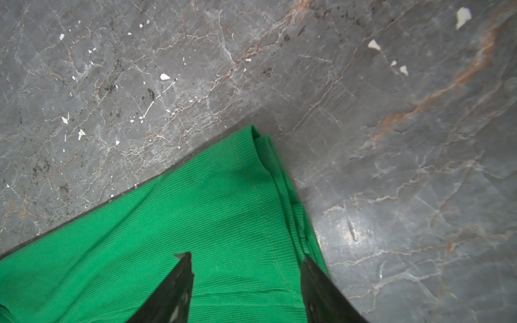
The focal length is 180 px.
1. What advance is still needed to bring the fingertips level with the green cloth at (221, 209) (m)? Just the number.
0.059
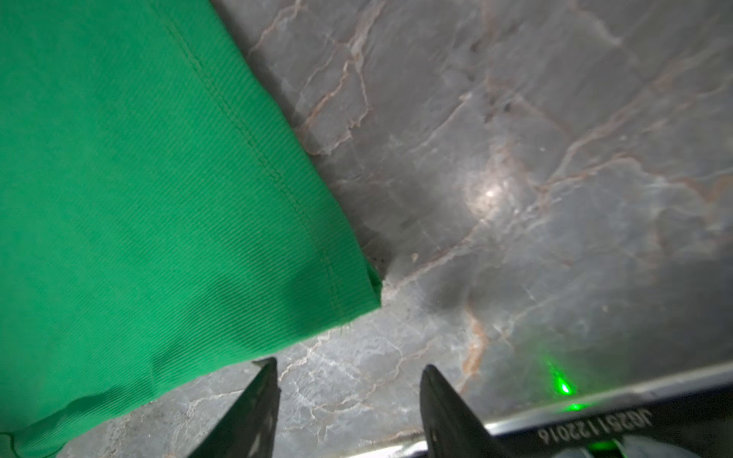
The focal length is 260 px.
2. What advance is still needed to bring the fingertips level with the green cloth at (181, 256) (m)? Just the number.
0.044
